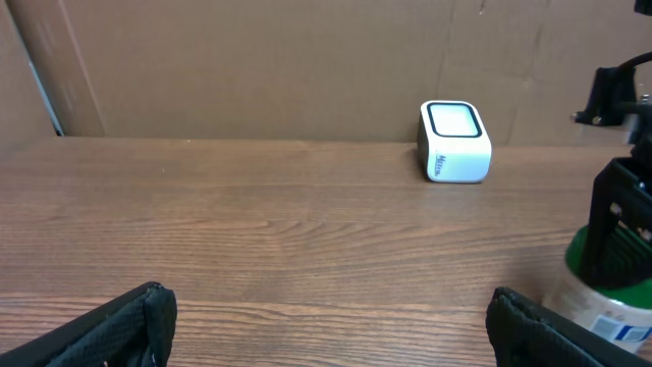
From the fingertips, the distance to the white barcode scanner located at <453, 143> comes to 428 mm.
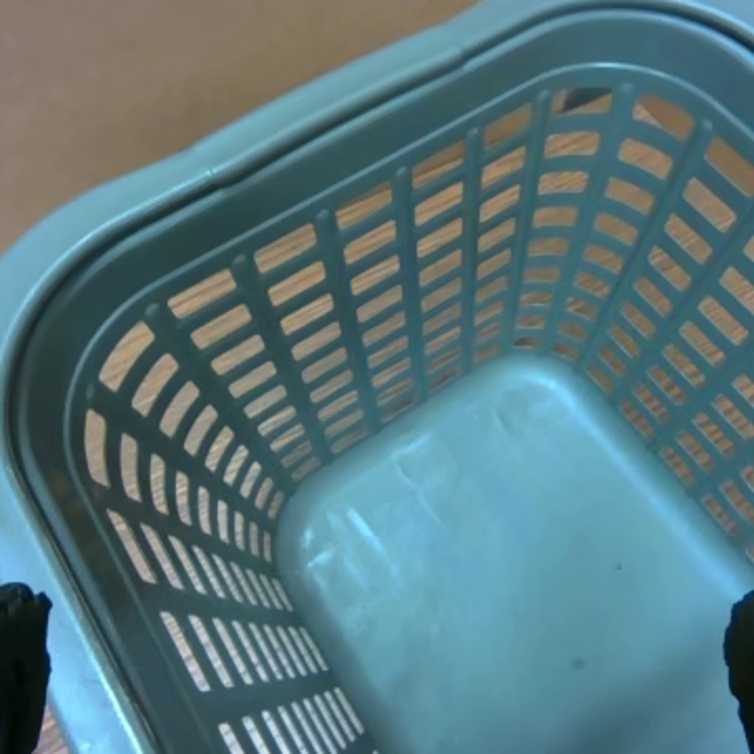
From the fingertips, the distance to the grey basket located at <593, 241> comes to 298 mm.
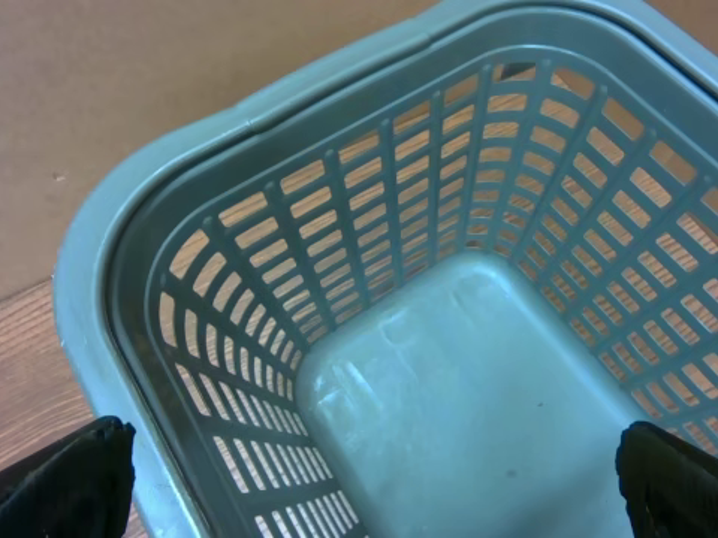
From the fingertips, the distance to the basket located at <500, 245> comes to 368 mm.
